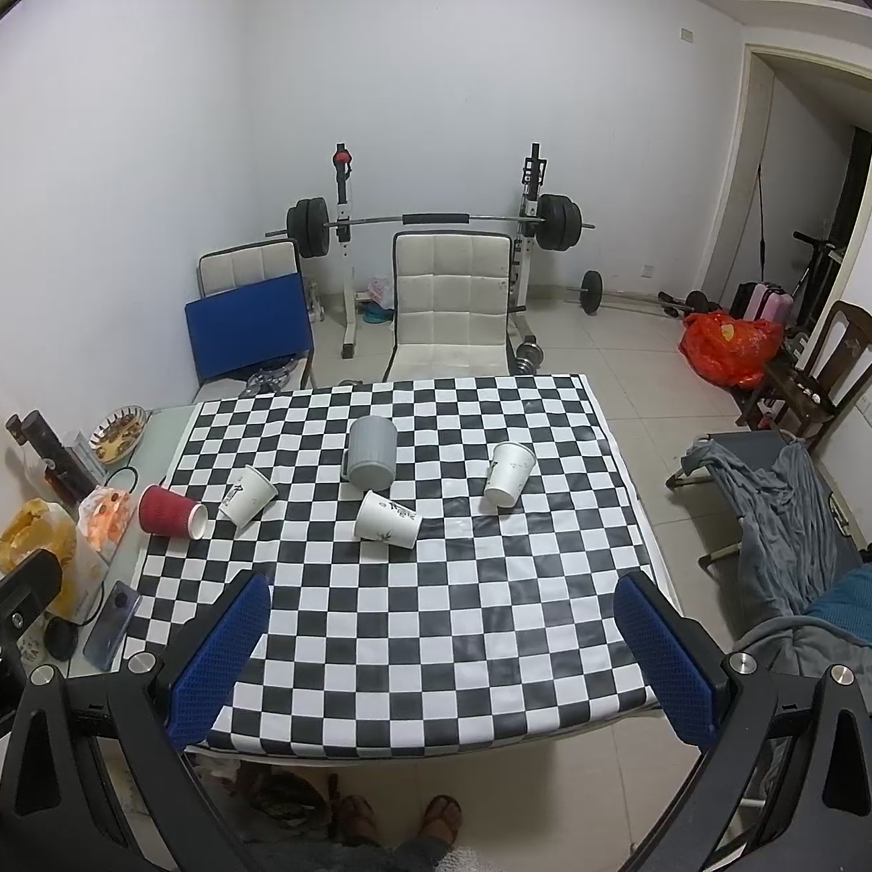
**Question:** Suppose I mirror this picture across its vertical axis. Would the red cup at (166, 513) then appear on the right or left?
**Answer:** right

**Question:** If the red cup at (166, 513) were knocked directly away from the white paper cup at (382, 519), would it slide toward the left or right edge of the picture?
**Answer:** left

